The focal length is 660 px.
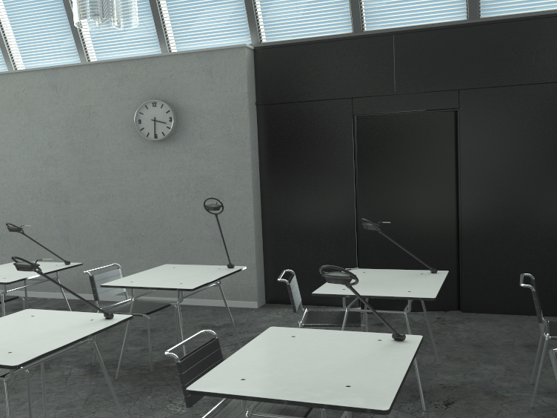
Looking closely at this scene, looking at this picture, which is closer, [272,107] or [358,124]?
[358,124]

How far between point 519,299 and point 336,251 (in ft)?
5.45

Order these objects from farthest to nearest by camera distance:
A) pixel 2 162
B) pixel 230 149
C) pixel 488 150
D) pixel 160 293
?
1. pixel 2 162
2. pixel 160 293
3. pixel 230 149
4. pixel 488 150

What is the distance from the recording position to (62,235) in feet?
23.2

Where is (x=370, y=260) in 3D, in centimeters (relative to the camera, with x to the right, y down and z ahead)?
(83, 47, 602)

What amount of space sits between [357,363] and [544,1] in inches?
169

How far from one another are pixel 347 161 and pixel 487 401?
2.88 m

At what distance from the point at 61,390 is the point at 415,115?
3.74 meters

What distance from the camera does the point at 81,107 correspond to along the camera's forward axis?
270 inches

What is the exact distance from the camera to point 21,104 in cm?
710

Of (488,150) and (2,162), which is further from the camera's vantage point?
(2,162)

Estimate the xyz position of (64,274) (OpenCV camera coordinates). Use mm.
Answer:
(-2372, 725, 7132)

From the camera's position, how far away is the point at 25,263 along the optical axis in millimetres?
2928

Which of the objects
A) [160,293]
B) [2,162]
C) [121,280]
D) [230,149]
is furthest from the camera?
[2,162]

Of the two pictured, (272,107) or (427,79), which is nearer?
(427,79)

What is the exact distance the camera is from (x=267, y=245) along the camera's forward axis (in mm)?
6551

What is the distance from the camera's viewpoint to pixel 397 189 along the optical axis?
597 centimetres

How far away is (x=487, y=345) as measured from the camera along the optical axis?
497 centimetres

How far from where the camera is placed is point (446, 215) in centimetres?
600

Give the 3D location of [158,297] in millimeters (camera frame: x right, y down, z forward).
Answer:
(-1246, 922, 6770)

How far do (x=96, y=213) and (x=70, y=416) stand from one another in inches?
136

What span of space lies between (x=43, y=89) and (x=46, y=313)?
4153 millimetres

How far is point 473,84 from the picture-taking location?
19.0ft
